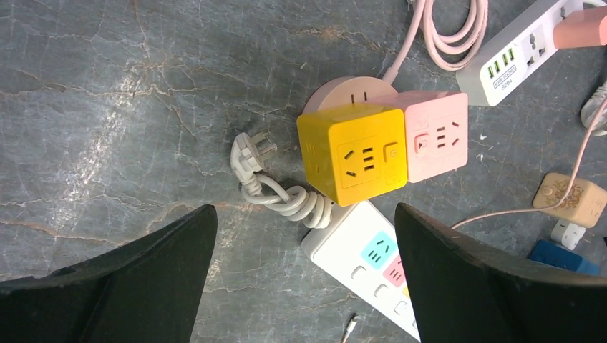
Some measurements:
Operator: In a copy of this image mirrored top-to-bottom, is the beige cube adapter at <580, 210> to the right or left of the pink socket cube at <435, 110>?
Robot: right
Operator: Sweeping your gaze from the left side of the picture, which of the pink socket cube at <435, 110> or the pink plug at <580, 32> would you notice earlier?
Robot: the pink socket cube
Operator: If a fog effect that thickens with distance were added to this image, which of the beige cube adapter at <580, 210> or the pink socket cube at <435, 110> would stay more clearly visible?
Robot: the pink socket cube
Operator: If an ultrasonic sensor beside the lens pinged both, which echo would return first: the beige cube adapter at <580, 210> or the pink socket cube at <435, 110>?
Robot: the pink socket cube
